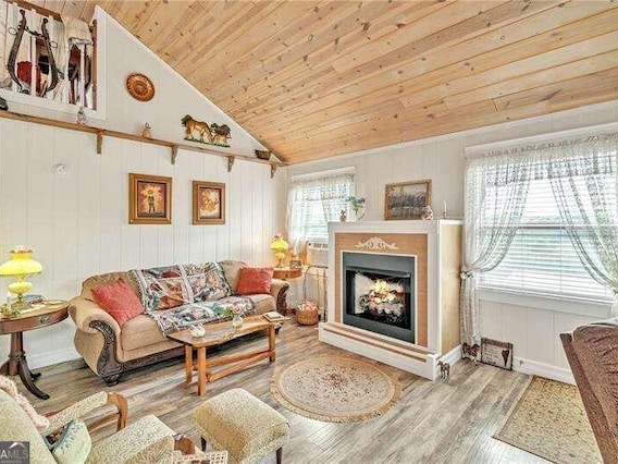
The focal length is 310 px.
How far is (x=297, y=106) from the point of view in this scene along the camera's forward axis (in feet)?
12.9

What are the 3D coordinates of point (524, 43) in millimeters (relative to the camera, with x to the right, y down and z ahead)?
(1654, -1445, 2357)

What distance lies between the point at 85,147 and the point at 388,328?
13.2ft

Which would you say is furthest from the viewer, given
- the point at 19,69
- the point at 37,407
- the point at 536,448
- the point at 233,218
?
the point at 233,218

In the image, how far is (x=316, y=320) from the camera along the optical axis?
4613mm

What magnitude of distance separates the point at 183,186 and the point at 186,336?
2236mm

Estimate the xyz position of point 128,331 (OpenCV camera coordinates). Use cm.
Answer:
(-171, 95, 295)

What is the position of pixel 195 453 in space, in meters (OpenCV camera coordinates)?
(-0.53, 1.03, 1.43)

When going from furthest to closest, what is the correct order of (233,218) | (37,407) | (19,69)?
1. (233,218)
2. (19,69)
3. (37,407)

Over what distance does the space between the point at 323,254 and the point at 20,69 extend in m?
4.25

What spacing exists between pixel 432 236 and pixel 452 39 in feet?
5.63

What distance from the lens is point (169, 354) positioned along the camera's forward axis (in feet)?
10.6

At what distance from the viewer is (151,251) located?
4.05 metres

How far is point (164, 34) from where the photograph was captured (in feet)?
12.1

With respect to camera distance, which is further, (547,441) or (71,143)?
(71,143)

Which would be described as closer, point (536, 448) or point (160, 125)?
point (536, 448)

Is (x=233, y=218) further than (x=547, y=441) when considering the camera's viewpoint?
Yes

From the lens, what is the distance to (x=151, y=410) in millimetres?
2452

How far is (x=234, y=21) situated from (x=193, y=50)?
36.3 inches

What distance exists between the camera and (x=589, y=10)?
6.73ft

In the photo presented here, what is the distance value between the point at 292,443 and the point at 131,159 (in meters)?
3.61

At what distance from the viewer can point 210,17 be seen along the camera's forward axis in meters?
3.18

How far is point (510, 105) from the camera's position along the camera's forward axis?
115 inches
